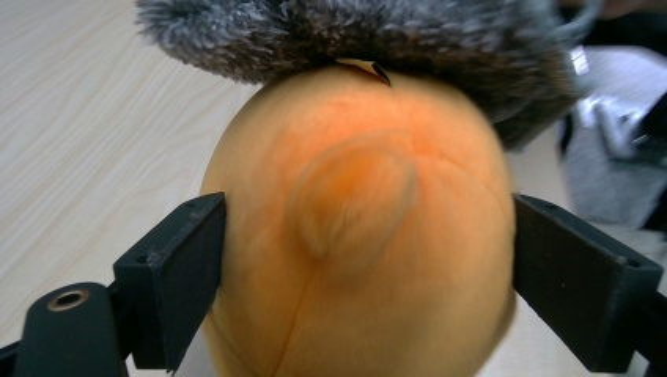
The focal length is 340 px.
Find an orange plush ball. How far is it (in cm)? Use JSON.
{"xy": [357, 168], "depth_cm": 7.3}
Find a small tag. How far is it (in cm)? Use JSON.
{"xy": [372, 66], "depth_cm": 8.5}
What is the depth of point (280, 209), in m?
0.079
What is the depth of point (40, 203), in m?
0.202
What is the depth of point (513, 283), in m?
0.090
